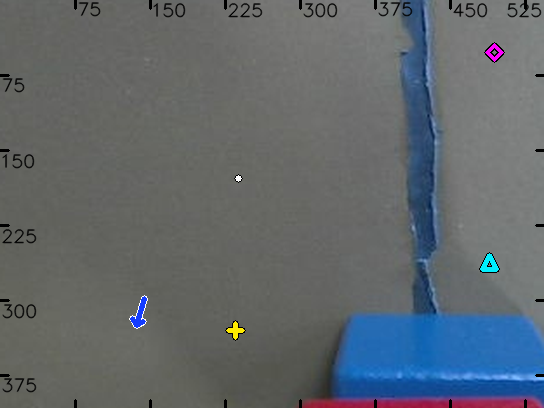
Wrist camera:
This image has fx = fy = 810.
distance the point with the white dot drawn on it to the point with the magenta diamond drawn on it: 8 cm
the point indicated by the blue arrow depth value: 24 cm
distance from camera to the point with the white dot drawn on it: 23 cm
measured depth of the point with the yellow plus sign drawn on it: 23 cm
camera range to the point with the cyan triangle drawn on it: 22 cm
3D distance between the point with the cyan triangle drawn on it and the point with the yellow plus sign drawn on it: 7 cm
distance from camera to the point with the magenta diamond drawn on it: 21 cm
